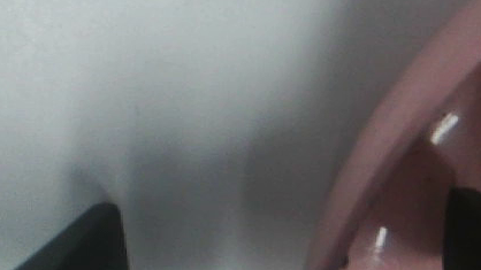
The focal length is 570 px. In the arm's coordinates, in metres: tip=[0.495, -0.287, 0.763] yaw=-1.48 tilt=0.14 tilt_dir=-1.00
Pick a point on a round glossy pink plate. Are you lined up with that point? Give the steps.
Round glossy pink plate: pixel (361, 171)
Where the gripper would land: (275, 237)
Offset right in the picture ≈ 0.017 m
Offset up in the picture ≈ 0.017 m
Picture right, in the arm's axes = (cos(yaw), sin(yaw)) = (cos(-1.48), sin(-1.48)) = (0.091, -0.996)
Picture up, in the arm's axes = (-sin(yaw), cos(yaw)) = (0.996, 0.091)
Move = offset right × picture right + offset up × picture up = 0.017 × (0.091, -0.996) + 0.017 × (0.996, 0.091) = (0.018, -0.015) m
Target = tip + move = (0.495, -0.287) + (0.018, -0.015) = (0.513, -0.302) m
Length of the move = √(0.018² + (-0.015)²) = 0.023 m
Lined up (within 0.02 m)? 0.023 ≥ 0.02, so no
